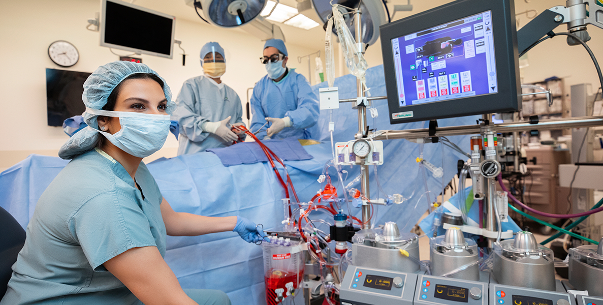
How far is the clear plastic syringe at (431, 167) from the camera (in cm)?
130.6
